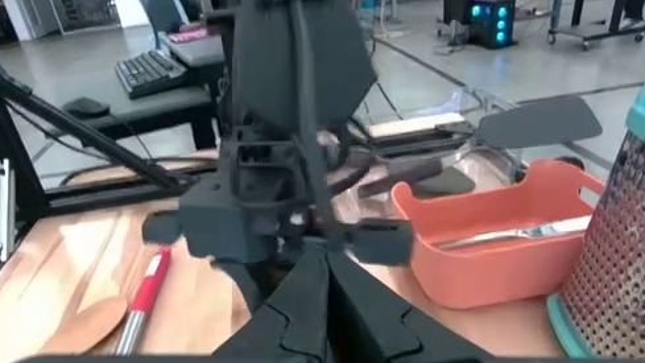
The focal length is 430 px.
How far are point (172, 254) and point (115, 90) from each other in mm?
705

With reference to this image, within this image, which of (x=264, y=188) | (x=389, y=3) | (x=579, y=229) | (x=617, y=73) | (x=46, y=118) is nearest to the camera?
(x=264, y=188)

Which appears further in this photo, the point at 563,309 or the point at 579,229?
the point at 579,229

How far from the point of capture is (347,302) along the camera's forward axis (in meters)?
0.078

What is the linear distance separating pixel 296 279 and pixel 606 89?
378.2cm

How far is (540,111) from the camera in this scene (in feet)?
1.747

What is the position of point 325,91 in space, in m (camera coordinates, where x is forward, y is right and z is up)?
(0.194, 0.001, 0.040)

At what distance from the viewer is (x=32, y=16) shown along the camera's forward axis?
471.2 cm

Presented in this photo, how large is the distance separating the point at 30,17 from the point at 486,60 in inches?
196.10

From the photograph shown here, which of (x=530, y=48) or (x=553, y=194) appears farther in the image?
(x=530, y=48)

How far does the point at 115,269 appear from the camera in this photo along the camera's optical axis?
518 mm

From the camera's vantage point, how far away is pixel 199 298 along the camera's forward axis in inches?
18.12

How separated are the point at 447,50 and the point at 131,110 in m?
4.345

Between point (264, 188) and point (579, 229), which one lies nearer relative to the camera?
point (264, 188)

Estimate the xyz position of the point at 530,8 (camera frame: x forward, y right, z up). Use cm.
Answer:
(496.0, 226.4, 189.0)

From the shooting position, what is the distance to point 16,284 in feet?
1.656

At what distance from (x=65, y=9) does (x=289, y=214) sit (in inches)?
227.54

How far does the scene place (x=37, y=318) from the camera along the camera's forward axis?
446mm

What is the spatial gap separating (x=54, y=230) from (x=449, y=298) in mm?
567

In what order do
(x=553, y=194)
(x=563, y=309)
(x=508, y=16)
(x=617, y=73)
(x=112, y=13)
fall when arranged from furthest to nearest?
1. (x=112, y=13)
2. (x=508, y=16)
3. (x=617, y=73)
4. (x=553, y=194)
5. (x=563, y=309)

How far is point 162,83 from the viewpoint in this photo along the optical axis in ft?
3.283

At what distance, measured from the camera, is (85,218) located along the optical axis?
639 millimetres

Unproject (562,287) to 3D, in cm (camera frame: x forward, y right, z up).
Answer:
(41.7, 22.3, -9.9)
